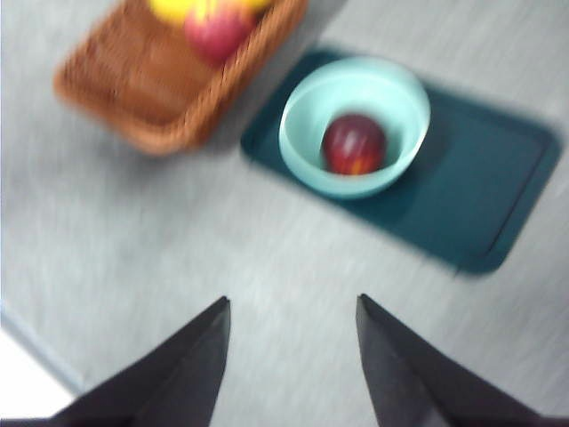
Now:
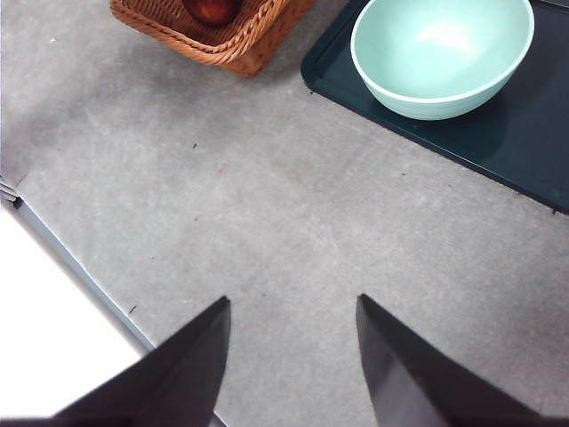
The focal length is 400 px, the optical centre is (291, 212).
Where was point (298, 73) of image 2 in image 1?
[237, 145]
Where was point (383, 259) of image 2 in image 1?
[318, 319]
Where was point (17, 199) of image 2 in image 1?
out of view
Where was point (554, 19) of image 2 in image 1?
[448, 105]
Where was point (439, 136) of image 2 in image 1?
[360, 210]
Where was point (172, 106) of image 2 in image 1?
[119, 176]
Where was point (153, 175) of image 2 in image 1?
[102, 245]
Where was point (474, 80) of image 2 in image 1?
[385, 160]
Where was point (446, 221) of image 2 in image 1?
[369, 284]
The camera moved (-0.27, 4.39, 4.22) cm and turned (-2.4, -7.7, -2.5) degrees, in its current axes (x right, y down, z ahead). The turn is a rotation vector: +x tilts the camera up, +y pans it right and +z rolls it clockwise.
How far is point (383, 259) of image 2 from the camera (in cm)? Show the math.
Match in image 1: (318, 319)
Lens distortion: small
Without the rotation = (318, 319) rotated by (2.4, 7.7, 2.5) degrees = (368, 305)
Shift in y = 305 − 259 = 46 px
Pixels from centre = 305 − 212 = 93 px
Depth = (focal length × move down − pixels from centre × move ahead) / shift = (400 × 4.39 − 93 × 4.22) / 46 = (1756 − 392.46) / 46 = 1363.54 / 46 = 29.6 cm
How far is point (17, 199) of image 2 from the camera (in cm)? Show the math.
Match in image 1: out of view, so can't triangulate
Depth ≈ 43.2 cm
